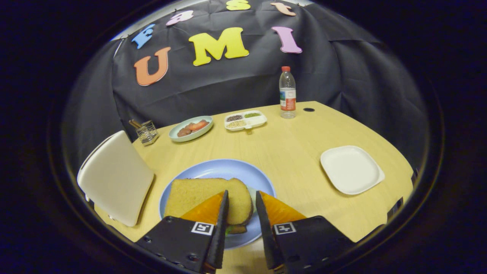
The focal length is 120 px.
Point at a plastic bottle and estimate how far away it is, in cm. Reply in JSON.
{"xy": [286, 80], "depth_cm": 37.7}
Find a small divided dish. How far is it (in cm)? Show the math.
Position in the image: (242, 123)
Edge pixels: (224, 124), (265, 117)
Span in the image = sqrt((265 - 224)^2 + (124 - 117)^2) = 42 px
Physical span ≈ 16.7 cm
Depth = focal length * physical span / span in the image = 120 * 16.7 / 42 = 47.7 cm
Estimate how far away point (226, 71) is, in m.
0.614
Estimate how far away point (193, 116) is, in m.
0.718
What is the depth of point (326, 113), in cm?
48.5
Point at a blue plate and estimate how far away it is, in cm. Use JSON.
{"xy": [227, 168], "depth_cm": 23.3}
